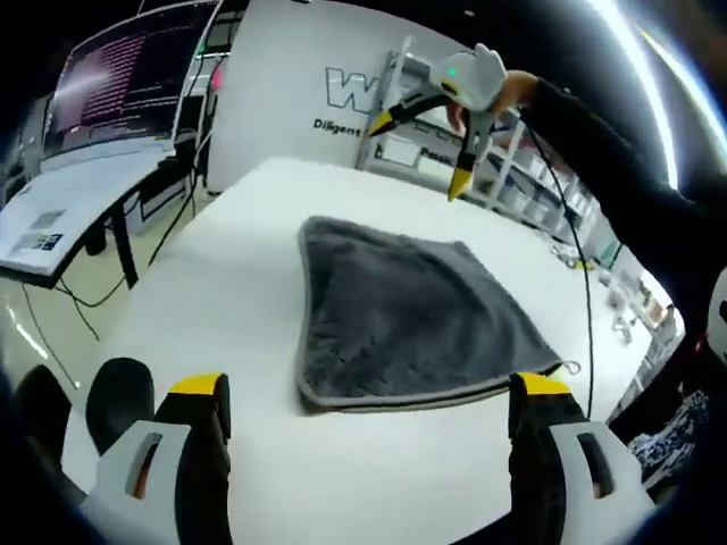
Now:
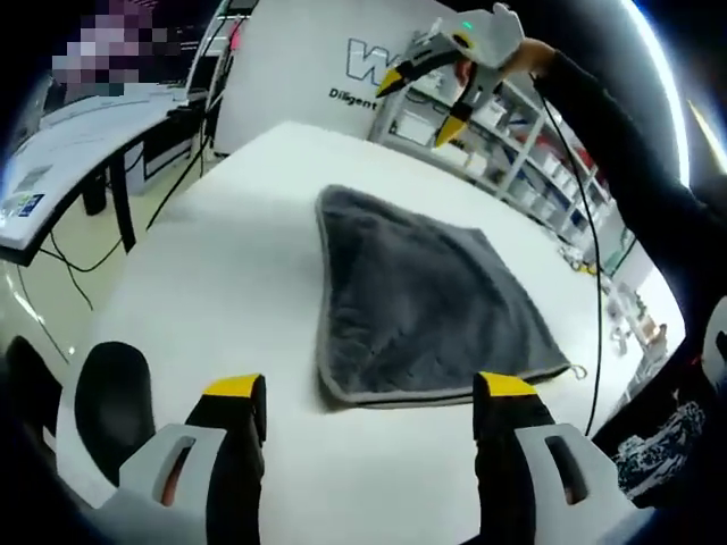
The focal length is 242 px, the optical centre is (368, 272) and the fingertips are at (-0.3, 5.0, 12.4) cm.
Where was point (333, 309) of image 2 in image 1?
[311, 326]
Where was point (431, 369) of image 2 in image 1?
[404, 375]
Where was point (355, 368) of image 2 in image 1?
[325, 374]
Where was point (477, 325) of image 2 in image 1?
[456, 332]
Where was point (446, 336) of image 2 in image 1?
[423, 344]
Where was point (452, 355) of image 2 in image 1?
[428, 362]
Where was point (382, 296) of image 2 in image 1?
[356, 313]
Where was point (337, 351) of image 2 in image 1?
[312, 361]
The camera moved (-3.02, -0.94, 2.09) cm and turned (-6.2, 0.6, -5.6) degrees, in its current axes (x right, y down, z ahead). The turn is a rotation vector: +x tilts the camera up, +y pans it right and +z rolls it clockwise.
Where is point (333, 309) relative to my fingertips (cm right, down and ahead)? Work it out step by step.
Same point in image 1: (311, 326)
Lens distortion: too large to triangulate
Estimated depth ≈ 19.7 cm
Right of the camera = (x − centre x) × depth ÷ focal length = (333 − 368) × 19.7 ÷ 242 = -2.8 cm
Down from the camera = (y − centre y) × depth ÷ focal length = (309 − 272) × 19.7 ÷ 242 = 3.0 cm
Offset = (right, down, depth) − fingertips = (-2.8, 3.0, 19.7) − (-0.3, 5.0, 12.4) = (-2.5, -2.0, 7.3) cm
If I closed now, would that point be between the fingertips? no
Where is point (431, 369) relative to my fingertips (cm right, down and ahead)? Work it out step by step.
Same point in image 1: (404, 375)
Lens distortion: small
Corrected for the turn = (404, 375) rotated by (6.2, -0.6, 5.6) degrees = (391, 348)
Shift in x = 391 − 431 = -40 px
Pixels from centre = 391 − 368 = 23 px
Depth = (focal length × move right − pixels from centre × move ahead) ÷ shift = (242 × (-3.02) − 23 × 2.09) ÷ (-40) = (-730.84 − 48.07) ÷ (-40) = -778.91 ÷ (-40) = 19.5 cm
Right of the camera ≈ 5.5 cm
Down from the camera ≈ 8.5 cm
Offset = (right, down, depth) − fingertips = (5.5, 8.5, 19.5) − (-0.3, 5.0, 12.4) = (5.8, 3.5, 7.1) cm
If I closed now, would that point be between the fingertips? no
